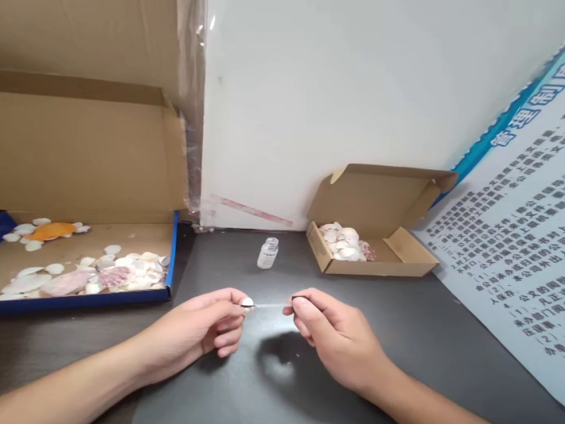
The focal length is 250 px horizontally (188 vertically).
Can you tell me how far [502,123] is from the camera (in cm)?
40.6

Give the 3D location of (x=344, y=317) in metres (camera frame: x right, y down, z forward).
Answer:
(0.055, 0.125, 0.220)

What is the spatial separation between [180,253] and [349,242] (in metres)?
0.26

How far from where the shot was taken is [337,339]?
0.20m

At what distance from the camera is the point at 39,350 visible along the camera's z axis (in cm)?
20.0

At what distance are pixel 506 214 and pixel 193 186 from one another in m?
0.43

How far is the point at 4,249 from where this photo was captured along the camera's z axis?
30.5cm

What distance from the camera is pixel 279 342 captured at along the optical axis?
263 mm

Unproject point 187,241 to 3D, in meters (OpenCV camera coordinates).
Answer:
(-0.164, 0.066, 0.406)

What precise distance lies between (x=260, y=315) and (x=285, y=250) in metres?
0.16

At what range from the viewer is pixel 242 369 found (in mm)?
226

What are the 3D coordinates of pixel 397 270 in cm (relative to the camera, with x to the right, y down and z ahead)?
(17.6, 12.3, 40.9)

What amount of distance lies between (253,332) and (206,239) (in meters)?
0.22

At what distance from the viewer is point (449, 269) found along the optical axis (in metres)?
0.42

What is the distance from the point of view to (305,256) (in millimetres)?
428

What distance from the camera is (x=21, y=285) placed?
253 mm

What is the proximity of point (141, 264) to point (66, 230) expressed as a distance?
177 mm

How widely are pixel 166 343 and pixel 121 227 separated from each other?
0.32 meters
